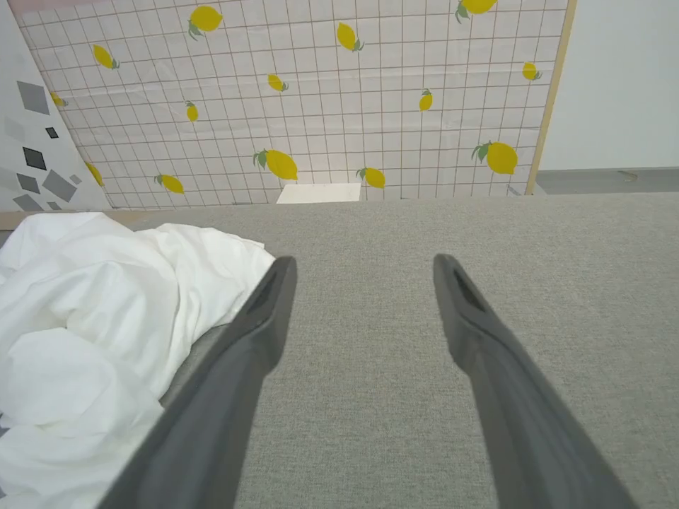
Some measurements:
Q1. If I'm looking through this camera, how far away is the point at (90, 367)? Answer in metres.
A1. Around 0.204 metres.

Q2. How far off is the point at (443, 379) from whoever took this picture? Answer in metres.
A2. The point at (443, 379) sits about 0.235 metres away.

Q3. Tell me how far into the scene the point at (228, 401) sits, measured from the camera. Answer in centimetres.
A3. Looks like 6.7 centimetres.

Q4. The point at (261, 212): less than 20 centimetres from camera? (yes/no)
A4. No

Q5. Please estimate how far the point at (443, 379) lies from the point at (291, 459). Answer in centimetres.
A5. Best guess: 10.9 centimetres.

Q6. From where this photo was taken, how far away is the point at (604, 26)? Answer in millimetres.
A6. The depth is 820 millimetres.

